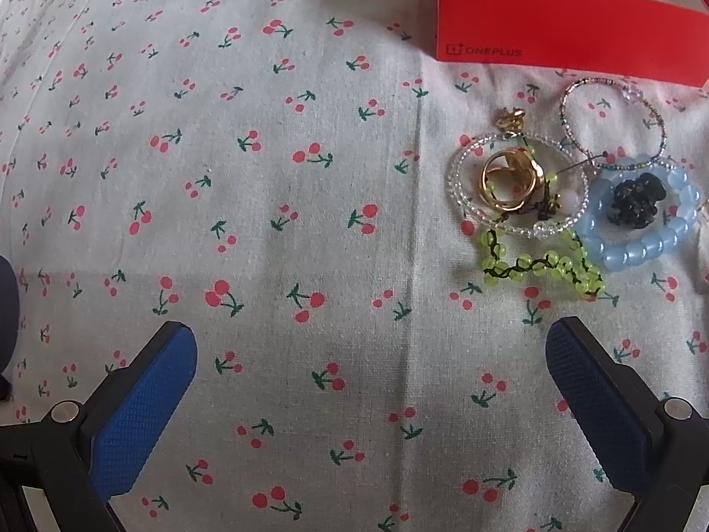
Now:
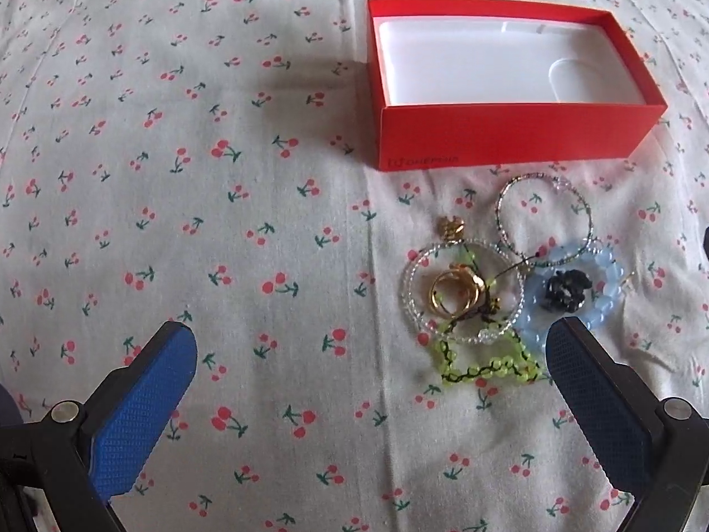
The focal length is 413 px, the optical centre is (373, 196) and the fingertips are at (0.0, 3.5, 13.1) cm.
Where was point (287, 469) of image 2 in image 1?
[277, 360]
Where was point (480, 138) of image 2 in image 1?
[545, 30]
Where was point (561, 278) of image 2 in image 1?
[631, 184]
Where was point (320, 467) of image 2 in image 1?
[318, 363]
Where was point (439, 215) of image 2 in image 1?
[498, 106]
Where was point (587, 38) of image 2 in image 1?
out of view
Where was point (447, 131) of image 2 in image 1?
[509, 13]
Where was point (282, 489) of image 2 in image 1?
[266, 387]
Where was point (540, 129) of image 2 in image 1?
[609, 26]
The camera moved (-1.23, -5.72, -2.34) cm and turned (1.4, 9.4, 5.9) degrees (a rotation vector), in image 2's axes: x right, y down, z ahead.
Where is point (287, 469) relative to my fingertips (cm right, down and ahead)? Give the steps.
Same point in image 1: (277, 360)
Lens distortion: too large to triangulate
Depth ≈ 16.1 cm
Right of the camera ≈ -4.1 cm
Down from the camera ≈ 12.9 cm
From the fingertips = (right, down, depth) − fingertips = (-4.1, 12.9, 16.1) − (0.0, 3.5, 13.1) = (-4.1, 9.4, 3.0) cm
Between the fingers? no
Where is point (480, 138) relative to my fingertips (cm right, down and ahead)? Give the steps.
Same point in image 1: (545, 30)
Lens distortion: too large to triangulate
Depth ≈ 22.2 cm
Right of the camera ≈ 5.9 cm
Down from the camera ≈ -3.3 cm
From the fingertips = (right, down, depth) − fingertips = (5.9, -3.3, 22.2) − (0.0, 3.5, 13.1) = (5.9, -6.8, 9.1) cm
Between the fingers? no
